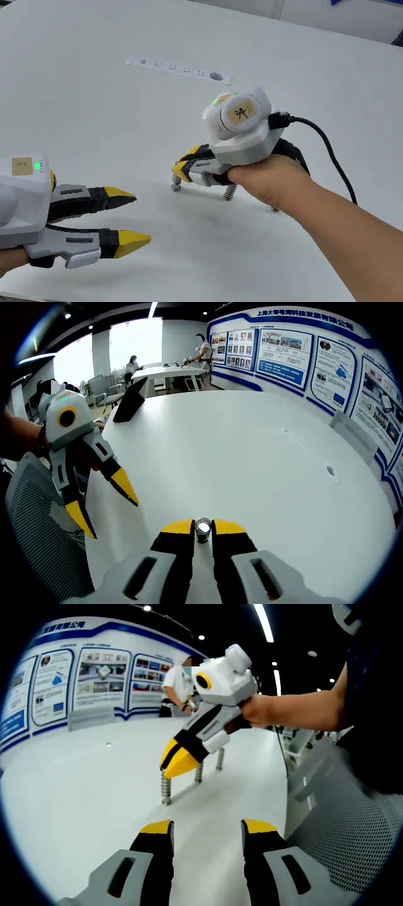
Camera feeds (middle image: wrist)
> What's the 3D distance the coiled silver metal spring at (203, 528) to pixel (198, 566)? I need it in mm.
That's roughly 70 mm.
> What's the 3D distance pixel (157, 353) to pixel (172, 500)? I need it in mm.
That's roughly 4605 mm.
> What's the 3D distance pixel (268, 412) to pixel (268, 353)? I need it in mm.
That's roughly 2391 mm.
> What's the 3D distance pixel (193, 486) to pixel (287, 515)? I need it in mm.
That's roughly 175 mm.
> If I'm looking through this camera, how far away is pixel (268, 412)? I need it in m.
Pixel (268, 412) sits about 0.518 m away.
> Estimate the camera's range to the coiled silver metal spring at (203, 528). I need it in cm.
That's 11.7 cm.
